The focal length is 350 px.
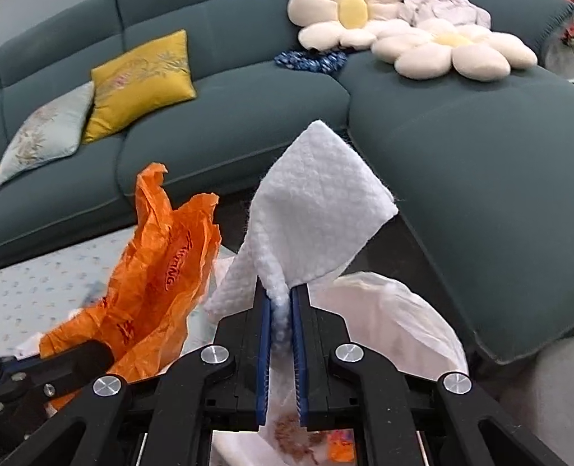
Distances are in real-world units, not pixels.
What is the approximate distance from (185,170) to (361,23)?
910mm

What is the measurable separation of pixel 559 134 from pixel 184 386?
805 mm

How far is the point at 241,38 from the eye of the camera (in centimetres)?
120.6

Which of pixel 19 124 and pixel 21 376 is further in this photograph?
pixel 19 124

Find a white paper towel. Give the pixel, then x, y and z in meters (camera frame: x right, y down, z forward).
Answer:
(313, 210), at (0.008, -0.007, 0.107)

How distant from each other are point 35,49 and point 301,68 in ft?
4.05

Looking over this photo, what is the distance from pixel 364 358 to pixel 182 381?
0.04m

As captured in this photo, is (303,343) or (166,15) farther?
(166,15)

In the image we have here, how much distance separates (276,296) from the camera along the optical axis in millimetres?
108

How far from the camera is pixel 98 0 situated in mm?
1094

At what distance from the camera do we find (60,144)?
3.145 feet

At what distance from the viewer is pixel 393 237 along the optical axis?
1.02m

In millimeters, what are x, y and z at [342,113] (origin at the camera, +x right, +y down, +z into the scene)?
(156, -329, 916)

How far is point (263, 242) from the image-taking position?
11.3cm

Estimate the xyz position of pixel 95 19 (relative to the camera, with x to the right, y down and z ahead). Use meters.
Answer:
(-0.834, -0.900, 1.125)

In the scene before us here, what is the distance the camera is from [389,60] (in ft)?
2.92

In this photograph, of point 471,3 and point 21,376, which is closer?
point 21,376

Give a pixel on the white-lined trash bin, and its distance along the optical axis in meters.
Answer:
(414, 318), 0.342 meters

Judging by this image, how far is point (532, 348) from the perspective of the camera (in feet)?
1.33
